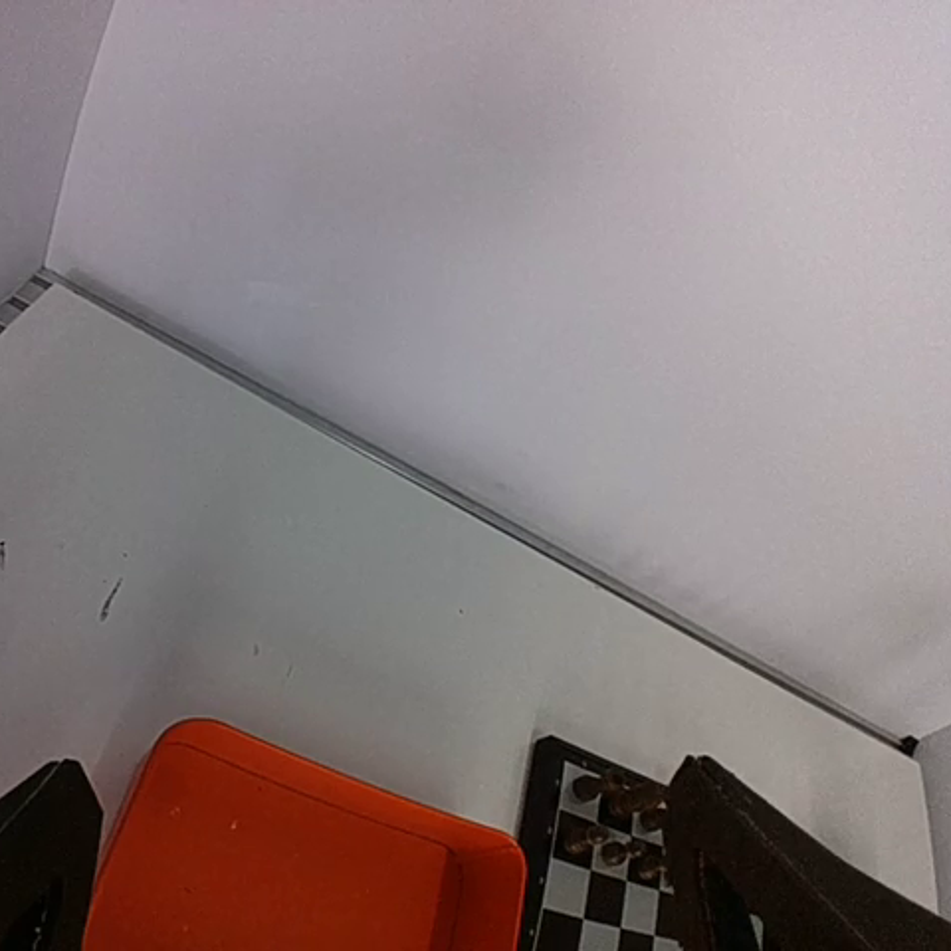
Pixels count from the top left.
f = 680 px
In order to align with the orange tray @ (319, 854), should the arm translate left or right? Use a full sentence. The side of the gripper that the orange tray @ (319, 854) is on is the left.
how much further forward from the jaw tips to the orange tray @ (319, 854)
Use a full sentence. Projected onto the approach axis, the distance from the fingertips to the orange tray @ (319, 854) comes to 4.9 in.
